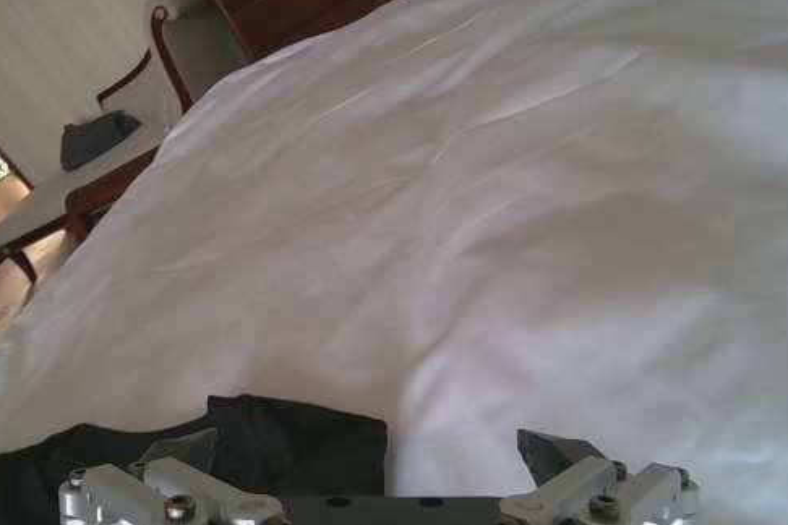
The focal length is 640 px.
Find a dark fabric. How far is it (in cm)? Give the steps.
Location: (83, 141)
Opposite edges: (63, 150), (131, 116)
Span in pixels = sqrt((131 - 63)^2 + (150 - 116)^2) = 76 px
Actual span ≈ 43.8 cm
Distance from the camera = focal length * actual span / span in pixels = 640 * 43.8 / 76 = 368.8 cm
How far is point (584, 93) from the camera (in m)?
0.447
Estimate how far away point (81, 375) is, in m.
0.556
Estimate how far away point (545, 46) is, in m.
0.549
